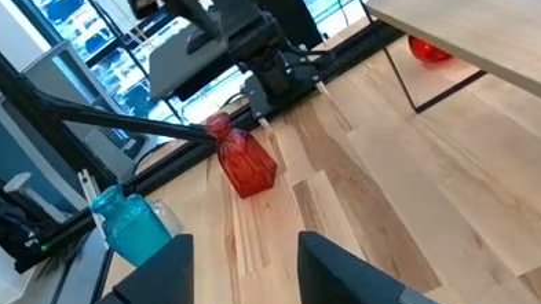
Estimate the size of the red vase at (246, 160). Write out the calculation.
Actual size ~ 11.8 cm
Endpoints: (218, 113), (264, 190)
Size in the image = sqrt((264 - 218)**2 + (190 - 113)**2) = 90 px
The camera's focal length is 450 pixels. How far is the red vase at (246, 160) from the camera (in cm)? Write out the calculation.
Depth = focal length * actual size / size in the image = 450 * 11.8 / 90 = 59.0 cm
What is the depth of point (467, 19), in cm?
31.0
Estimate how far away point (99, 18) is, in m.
3.355
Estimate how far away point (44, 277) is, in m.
3.259
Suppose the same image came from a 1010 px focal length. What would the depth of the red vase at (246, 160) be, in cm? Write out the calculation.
Depth = focal length * actual size / size in the image = 1010 * 11.8 / 90 = 132.4 cm
